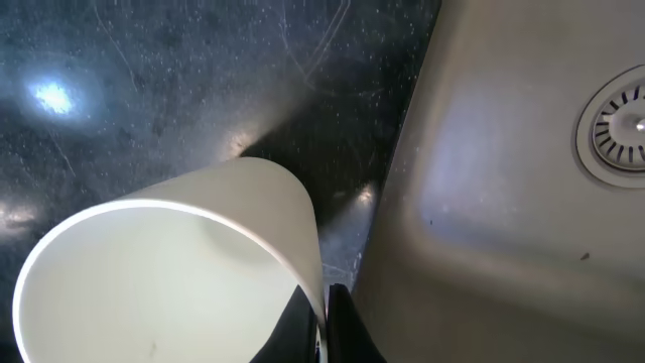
Of the surface at (x=345, y=282) and the surface at (x=156, y=44), the one with the larger depth is the surface at (x=345, y=282).
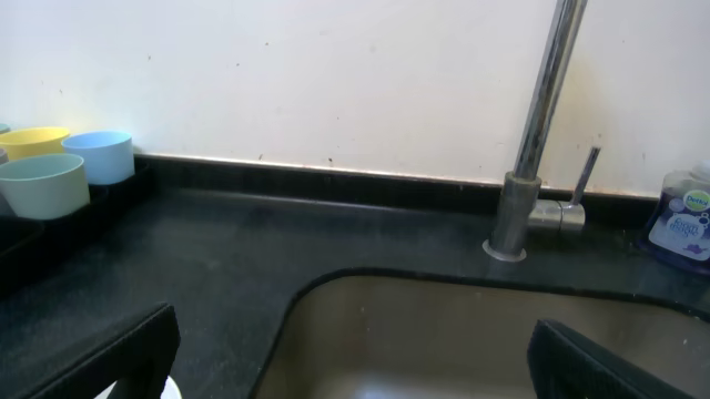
Of the surface at (x=622, y=319) and the surface at (x=341, y=36), the one with the larger depth is the surface at (x=341, y=36).
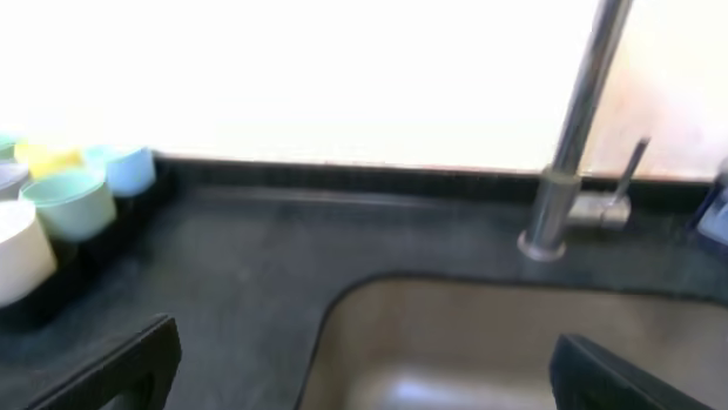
Of the surface at (x=591, y=315) and the surface at (x=298, y=177), the one with the larger depth is the surface at (x=298, y=177).
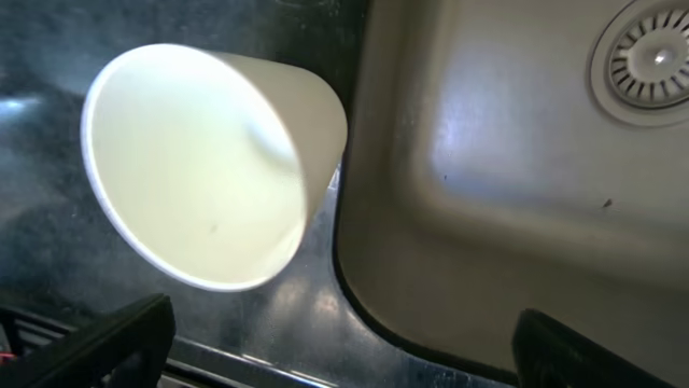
Of the surface at (x=345, y=331) and the surface at (x=102, y=50), the one with the larger depth is the surface at (x=345, y=331).
